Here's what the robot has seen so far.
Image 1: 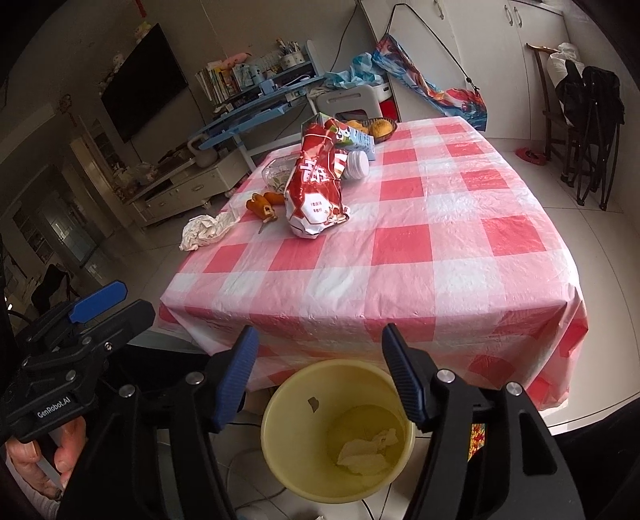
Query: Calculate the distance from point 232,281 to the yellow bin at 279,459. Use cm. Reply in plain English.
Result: Estimated: 26.4 cm.
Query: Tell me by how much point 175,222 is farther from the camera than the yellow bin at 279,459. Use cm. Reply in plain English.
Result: Something like 164.1 cm.
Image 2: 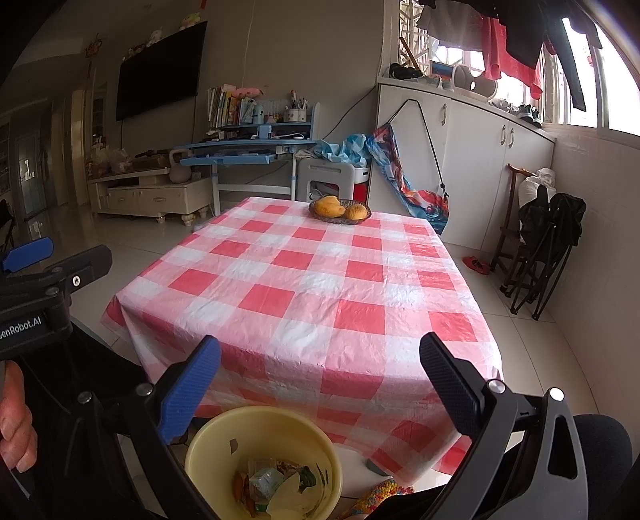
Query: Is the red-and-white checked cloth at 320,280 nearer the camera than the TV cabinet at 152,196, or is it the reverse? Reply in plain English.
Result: The red-and-white checked cloth, by the look of it.
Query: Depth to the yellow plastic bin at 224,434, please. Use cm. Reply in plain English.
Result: Looks like 30.8 cm.
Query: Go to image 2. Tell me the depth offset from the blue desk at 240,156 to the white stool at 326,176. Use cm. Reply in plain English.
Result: Depth difference is 21.6 cm.
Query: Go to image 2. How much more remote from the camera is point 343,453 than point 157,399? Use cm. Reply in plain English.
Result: Roughly 40.2 cm.
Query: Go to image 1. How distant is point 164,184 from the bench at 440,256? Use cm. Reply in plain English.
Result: They're about 231.4 cm apart.
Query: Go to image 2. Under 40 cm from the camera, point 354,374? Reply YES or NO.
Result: YES
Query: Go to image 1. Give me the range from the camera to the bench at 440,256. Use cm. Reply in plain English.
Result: The camera is 19.3 cm from the bench at 440,256.
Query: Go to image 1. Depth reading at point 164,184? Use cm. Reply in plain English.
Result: It's about 179.6 cm away.
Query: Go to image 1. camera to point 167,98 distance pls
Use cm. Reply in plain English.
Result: Maybe 134.3 cm.
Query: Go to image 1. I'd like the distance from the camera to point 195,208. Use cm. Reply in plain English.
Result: 190.0 cm from the camera.
